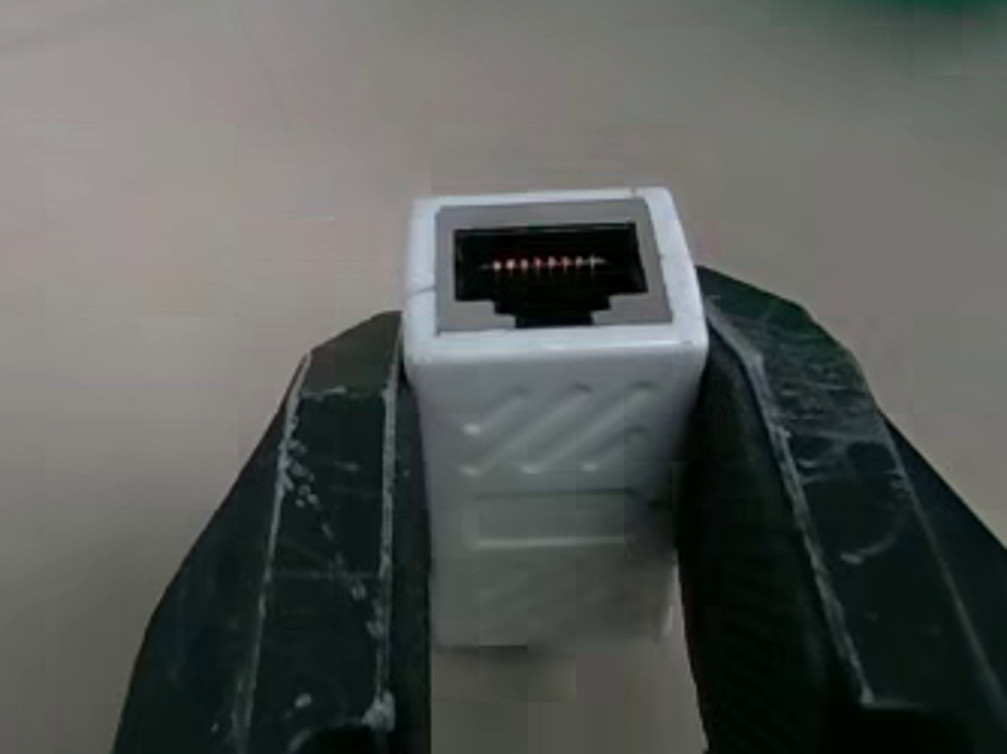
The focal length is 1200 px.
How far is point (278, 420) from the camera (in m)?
0.073
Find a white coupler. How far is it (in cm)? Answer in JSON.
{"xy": [547, 450], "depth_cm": 8.2}
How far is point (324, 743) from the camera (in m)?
0.057
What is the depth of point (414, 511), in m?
0.073
